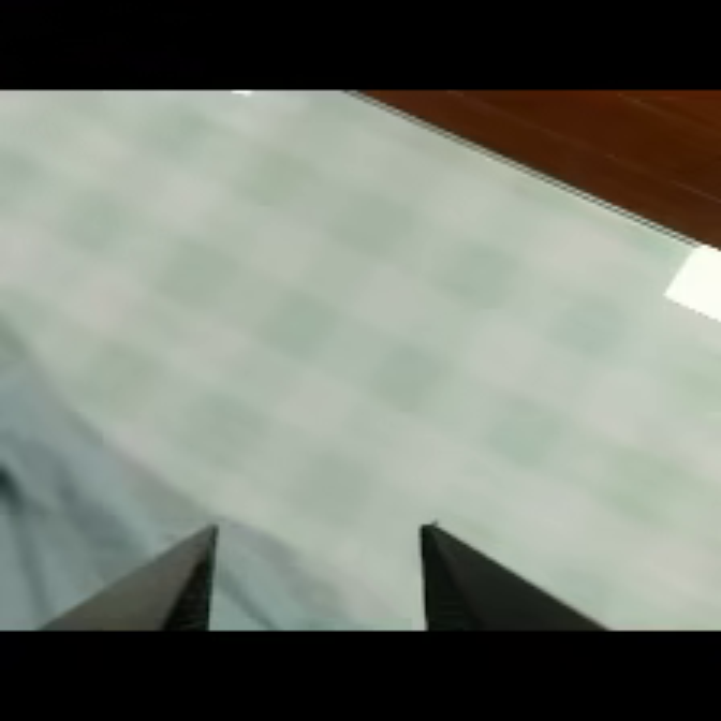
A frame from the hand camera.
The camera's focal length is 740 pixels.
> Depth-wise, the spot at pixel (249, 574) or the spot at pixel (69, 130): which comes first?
The spot at pixel (249, 574)
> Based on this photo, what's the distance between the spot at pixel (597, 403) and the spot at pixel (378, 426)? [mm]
128 mm
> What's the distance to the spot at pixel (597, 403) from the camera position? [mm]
430 mm
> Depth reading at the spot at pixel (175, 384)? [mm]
435 mm
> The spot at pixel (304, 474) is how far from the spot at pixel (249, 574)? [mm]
63 mm
